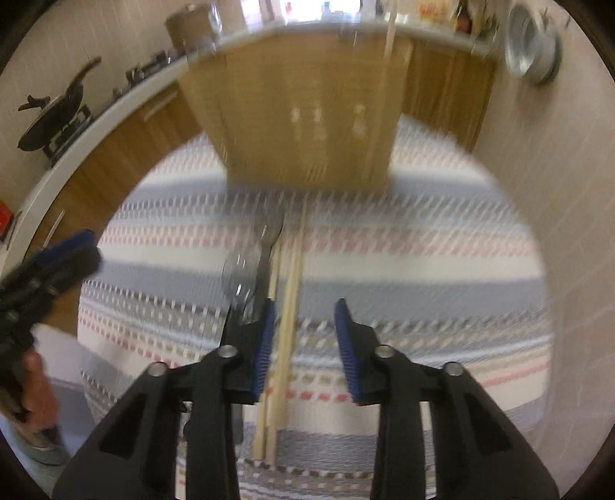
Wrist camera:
1. Length of the straight line joining the chopsticks at x=286, y=308 and the spot at pixel x=376, y=200 (centimetres)? A rough figure will do. Reply in plain English.
Close to 14 cm.
2. Which is farther away in this picture, the chopsticks at x=286, y=308 or the spot at pixel x=165, y=142? Reply in plain English.
The spot at pixel x=165, y=142, I'd say.
3. How far is the spot at pixel x=219, y=314 away from the spot at pixel x=454, y=220 (centimetres)? A rough figure will do. Reply in plain English.
Estimated: 25 cm.
